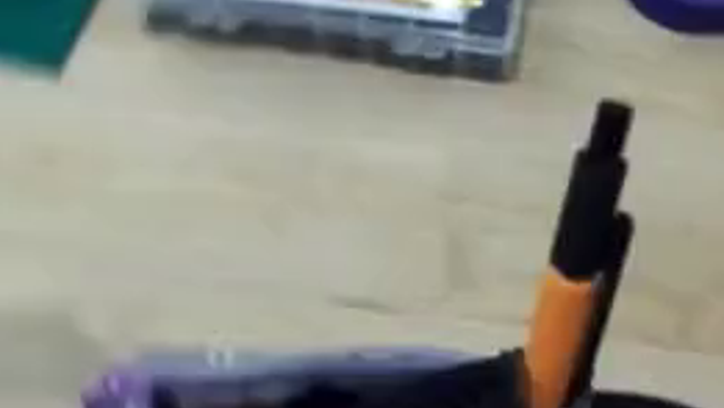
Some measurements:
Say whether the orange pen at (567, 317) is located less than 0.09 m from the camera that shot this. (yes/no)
No.
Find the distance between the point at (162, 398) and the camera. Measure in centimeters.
About 36.3 cm.
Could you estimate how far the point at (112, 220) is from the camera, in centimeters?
About 50.7 cm.
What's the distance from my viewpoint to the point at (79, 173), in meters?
About 0.523 m.
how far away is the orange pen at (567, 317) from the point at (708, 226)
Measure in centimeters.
About 32.3 cm.
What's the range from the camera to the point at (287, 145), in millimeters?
About 523 mm.
